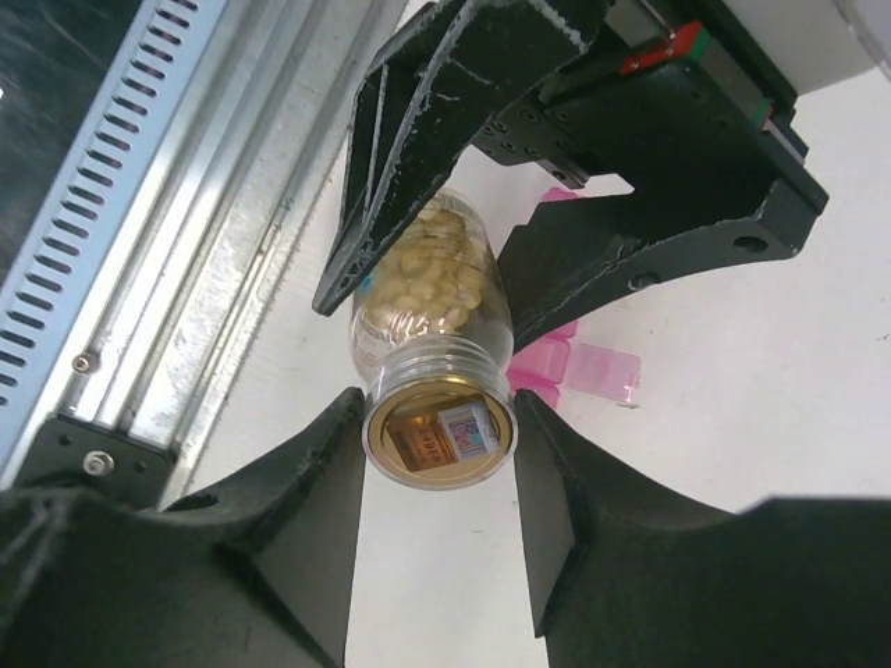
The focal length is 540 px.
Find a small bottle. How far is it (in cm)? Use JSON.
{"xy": [432, 330], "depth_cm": 14.5}
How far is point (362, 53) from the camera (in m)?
0.317
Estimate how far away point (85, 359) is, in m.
0.286
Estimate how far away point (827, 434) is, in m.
0.389
